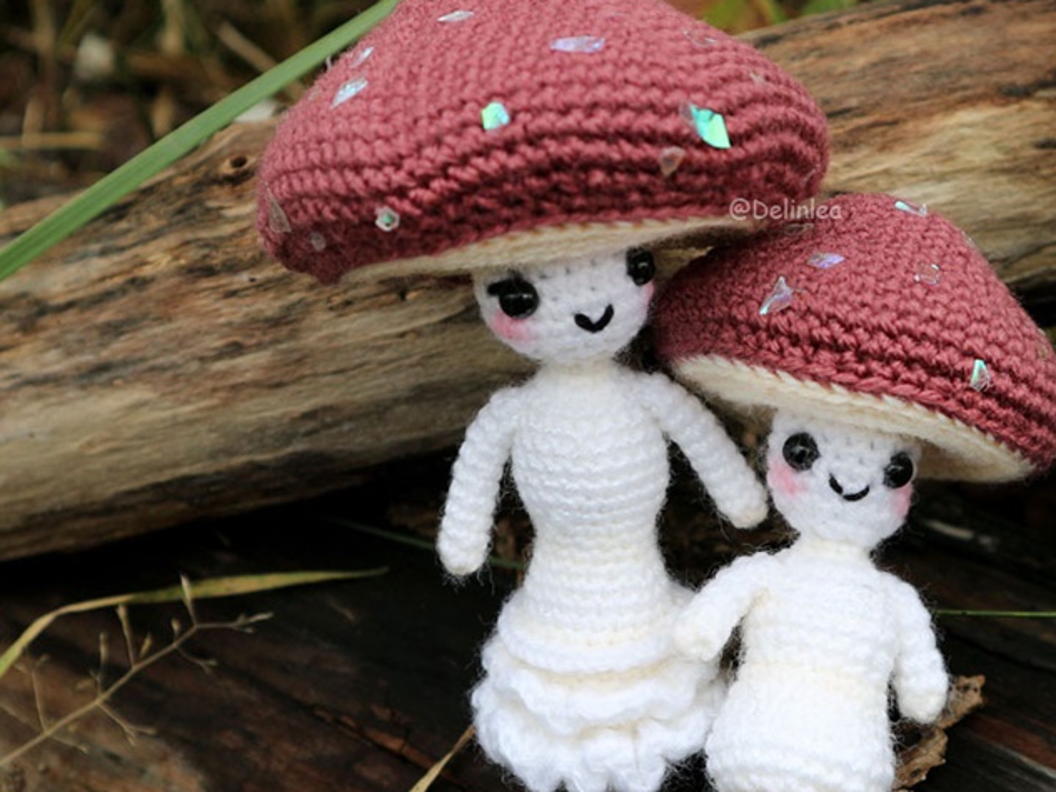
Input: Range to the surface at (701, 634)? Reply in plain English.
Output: Roughly 34.2cm from the viewpoint.
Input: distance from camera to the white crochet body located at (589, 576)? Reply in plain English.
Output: Looks like 35.0cm.
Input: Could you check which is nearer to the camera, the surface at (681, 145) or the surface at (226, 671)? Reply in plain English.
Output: It looks like the surface at (681, 145) is nearer.
